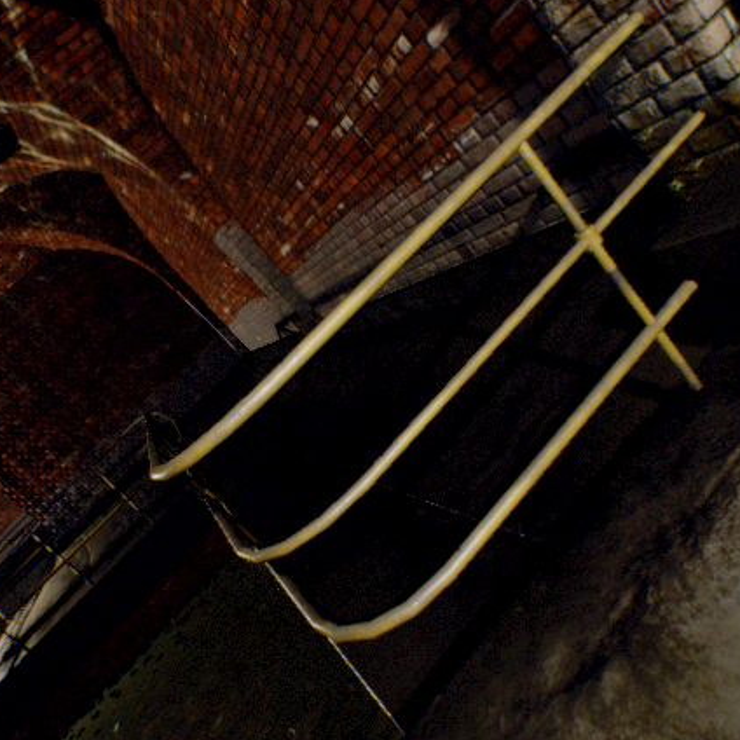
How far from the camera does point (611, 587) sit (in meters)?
1.57

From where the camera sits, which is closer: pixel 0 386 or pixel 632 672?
pixel 632 672

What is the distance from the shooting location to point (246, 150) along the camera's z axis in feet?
15.9

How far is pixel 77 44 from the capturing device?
5027mm

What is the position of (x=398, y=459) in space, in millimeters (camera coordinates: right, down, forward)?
(161, 586, 3570)

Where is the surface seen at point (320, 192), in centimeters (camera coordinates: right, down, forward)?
(-43, -138, 450)

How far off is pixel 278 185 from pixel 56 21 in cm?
241

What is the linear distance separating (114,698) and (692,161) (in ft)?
30.9

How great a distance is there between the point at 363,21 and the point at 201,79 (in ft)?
6.82

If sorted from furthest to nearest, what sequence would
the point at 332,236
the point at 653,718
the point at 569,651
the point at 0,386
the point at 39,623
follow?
the point at 0,386
the point at 39,623
the point at 332,236
the point at 569,651
the point at 653,718

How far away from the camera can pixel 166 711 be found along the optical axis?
801 cm

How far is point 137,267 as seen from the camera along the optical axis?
405 inches

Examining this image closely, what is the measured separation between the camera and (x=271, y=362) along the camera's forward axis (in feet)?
30.5

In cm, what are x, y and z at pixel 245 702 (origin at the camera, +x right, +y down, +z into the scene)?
(-204, 539, 849)

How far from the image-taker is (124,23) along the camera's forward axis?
15.3 ft

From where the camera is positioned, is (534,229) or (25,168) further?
(25,168)

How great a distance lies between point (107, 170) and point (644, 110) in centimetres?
597

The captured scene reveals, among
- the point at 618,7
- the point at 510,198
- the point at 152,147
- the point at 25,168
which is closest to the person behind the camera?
the point at 618,7

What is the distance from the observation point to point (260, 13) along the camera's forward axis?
3.43 meters

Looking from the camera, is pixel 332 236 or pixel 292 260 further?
pixel 292 260

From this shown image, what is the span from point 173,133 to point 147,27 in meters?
1.25

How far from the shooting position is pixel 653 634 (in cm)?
140

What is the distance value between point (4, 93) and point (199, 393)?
650 centimetres
